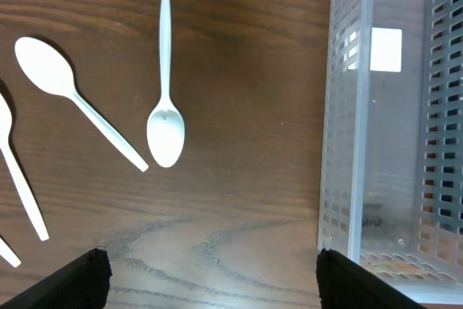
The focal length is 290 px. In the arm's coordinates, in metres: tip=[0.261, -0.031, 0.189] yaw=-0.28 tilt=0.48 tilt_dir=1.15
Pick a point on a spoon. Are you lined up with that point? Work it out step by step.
Spoon: pixel (45, 66)
Going straight down, the gripper lands at: (195, 199)
Error right in the picture ≈ -0.148 m
Error up in the picture ≈ 0.130 m
Picture right, in the arm's axes = (cos(yaw), sin(yaw)) = (cos(-0.28), sin(-0.28)) = (0.961, -0.276)
Picture up, in the arm's axes = (-sin(yaw), cos(yaw)) = (0.276, 0.961)
Move = error right · picture right + error up · picture up = -0.148 · (0.961, -0.276) + 0.130 · (0.276, 0.961) = (-0.106, 0.166) m
Goal = tip + move = (0.261, -0.031) + (-0.106, 0.166) = (0.155, 0.135) m
Length of the move = √((-0.106)² + 0.166²) = 0.197 m
Lined up (within 0.02 m)? 0.197 ≥ 0.02, so no
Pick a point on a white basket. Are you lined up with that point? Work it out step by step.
White basket: pixel (408, 196)
Going straight down, the gripper lands at: (195, 199)
Error right in the picture ≈ 0.226 m
Error up in the picture ≈ 0.004 m
Picture right, in the arm's axes = (cos(yaw), sin(yaw)) = (cos(-0.28), sin(-0.28)) = (0.961, -0.276)
Picture up, in the arm's axes = (-sin(yaw), cos(yaw)) = (0.276, 0.961)
Move = error right · picture right + error up · picture up = 0.226 · (0.961, -0.276) + 0.004 · (0.276, 0.961) = (0.218, -0.059) m
Goal = tip + move = (0.261, -0.031) + (0.218, -0.059) = (0.479, -0.090) m
Length of the move = √(0.218² + (-0.059)²) = 0.226 m
Lined up (within 0.02 m)? 0.226 ≥ 0.02, so no
